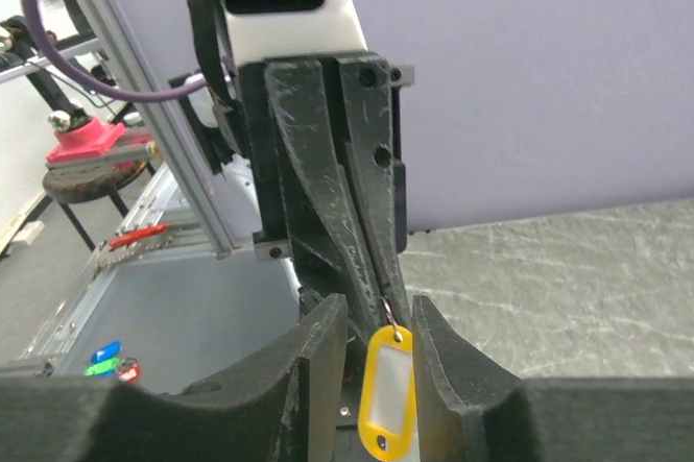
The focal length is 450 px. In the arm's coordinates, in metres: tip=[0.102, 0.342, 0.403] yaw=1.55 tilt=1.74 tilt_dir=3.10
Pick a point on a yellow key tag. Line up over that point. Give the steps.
Yellow key tag: at (387, 409)
Going straight down, the gripper lands at: (385, 338)
Error right in the picture ~ -0.001 m
Error up in the picture ~ -0.016 m
Picture right, in the arm's axes = (cos(yaw), sin(yaw)) = (cos(1.55), sin(1.55)) = (0.021, 1.000)
Picture up, in the arm's axes = (-sin(yaw), cos(yaw)) = (-1.000, 0.021)
Move = error right * picture right + error up * picture up = -0.001 * (0.021, 1.000) + (-0.016) * (-1.000, 0.021) = (0.016, -0.001) m
Goal = tip + move = (0.102, 0.342) + (0.016, -0.001) = (0.118, 0.341) m
Distance to move = sqrt(0.016**2 + (-0.001)**2) = 0.016 m
Lined up before the move (within 0.02 m)? 0.016 < 0.02, so yes
